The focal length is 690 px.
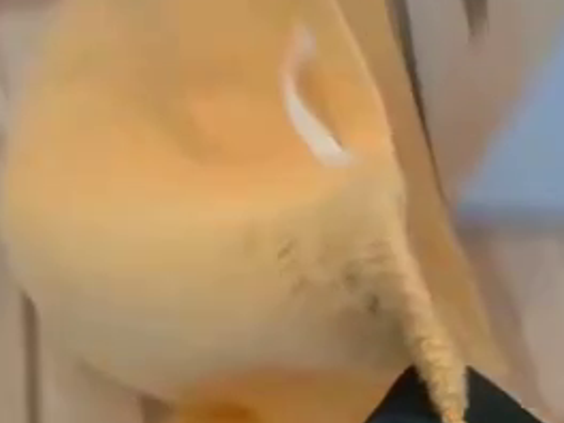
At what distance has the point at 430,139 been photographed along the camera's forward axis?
0.457 meters

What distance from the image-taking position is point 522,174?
398mm

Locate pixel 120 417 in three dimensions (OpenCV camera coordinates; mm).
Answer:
(-80, 105, 358)

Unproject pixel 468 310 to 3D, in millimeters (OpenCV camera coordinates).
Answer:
(112, 59, 401)

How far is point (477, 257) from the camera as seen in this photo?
1.408 ft

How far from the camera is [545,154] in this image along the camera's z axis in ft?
1.244

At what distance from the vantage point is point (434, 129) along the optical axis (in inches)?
17.63

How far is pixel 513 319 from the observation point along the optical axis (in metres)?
0.411

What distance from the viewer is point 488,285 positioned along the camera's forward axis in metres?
0.421

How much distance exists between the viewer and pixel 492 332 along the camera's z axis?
0.405 m

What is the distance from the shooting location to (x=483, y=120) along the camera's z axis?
376 mm

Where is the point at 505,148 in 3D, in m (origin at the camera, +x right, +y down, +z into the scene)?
(0.122, -0.035, 0.370)
